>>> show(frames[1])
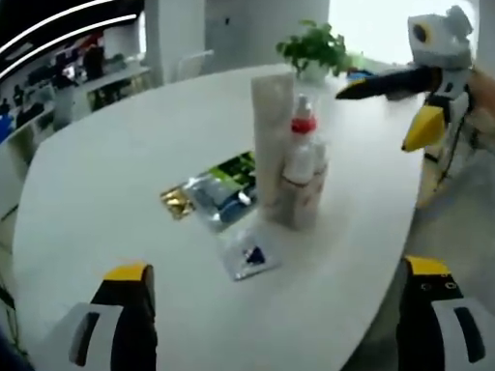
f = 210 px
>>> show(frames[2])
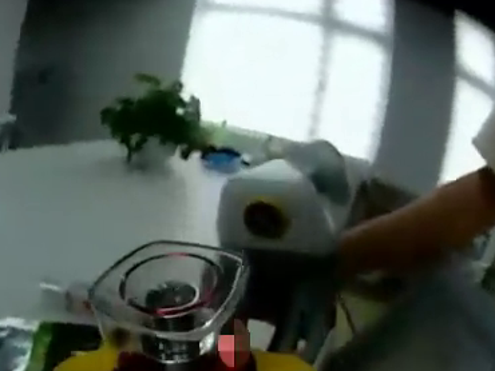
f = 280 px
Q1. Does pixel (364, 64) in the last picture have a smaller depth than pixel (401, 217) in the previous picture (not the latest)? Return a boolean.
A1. false

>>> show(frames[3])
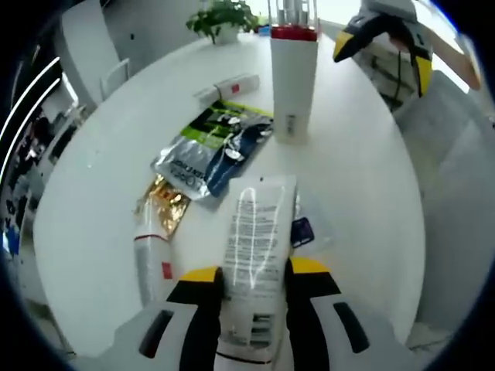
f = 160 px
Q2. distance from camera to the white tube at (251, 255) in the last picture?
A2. 10.1 cm

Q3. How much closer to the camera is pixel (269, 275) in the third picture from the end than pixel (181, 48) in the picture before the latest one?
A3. 215.1 cm

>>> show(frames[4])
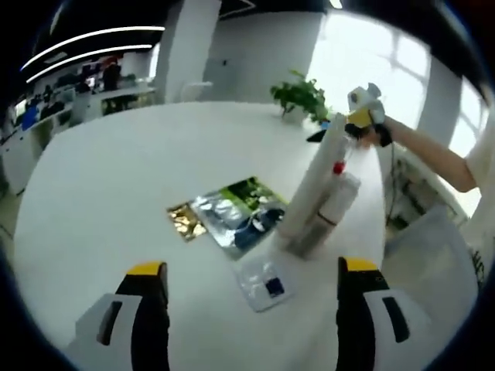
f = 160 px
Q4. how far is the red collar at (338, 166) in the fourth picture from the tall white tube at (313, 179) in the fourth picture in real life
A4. 6.0 cm

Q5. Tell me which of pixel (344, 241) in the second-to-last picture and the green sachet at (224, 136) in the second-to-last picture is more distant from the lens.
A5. the green sachet at (224, 136) in the second-to-last picture

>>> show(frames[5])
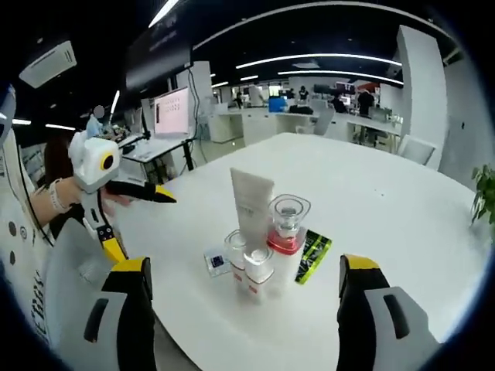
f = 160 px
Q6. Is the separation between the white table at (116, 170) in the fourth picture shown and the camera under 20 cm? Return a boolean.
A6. false

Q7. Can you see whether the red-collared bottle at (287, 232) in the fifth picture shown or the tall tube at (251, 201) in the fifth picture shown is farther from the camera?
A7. the tall tube

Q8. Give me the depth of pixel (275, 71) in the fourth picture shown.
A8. 221.5 cm

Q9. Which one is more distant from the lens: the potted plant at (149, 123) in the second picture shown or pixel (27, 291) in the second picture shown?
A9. the potted plant at (149, 123) in the second picture shown

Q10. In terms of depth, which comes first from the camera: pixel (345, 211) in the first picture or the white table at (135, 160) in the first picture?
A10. pixel (345, 211) in the first picture

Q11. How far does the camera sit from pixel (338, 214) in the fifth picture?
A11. 36.1 cm

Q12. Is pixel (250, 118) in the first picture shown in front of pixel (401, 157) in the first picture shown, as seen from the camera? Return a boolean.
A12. false

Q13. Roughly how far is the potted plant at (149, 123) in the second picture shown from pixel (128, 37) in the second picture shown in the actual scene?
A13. 214.1 cm

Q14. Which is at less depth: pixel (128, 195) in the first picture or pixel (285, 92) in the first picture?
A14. pixel (285, 92) in the first picture

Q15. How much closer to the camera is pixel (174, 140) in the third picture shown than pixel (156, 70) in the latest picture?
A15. 30.4 cm

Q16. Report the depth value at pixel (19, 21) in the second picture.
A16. 187.1 cm

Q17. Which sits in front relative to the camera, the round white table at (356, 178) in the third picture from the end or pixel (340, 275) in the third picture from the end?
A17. pixel (340, 275) in the third picture from the end

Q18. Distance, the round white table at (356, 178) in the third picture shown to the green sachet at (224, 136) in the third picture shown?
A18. 16.4 cm

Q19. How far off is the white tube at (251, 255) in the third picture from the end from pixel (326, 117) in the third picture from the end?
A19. 21.1 cm

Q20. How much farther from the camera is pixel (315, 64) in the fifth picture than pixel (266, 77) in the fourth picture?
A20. 133.0 cm

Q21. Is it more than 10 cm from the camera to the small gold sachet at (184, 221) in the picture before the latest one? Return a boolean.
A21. true

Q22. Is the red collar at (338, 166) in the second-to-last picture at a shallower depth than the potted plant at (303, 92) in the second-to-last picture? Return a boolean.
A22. true

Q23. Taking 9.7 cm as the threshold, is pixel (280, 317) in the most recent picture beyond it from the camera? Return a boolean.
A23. true

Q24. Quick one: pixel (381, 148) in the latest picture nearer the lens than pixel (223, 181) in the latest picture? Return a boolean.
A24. false

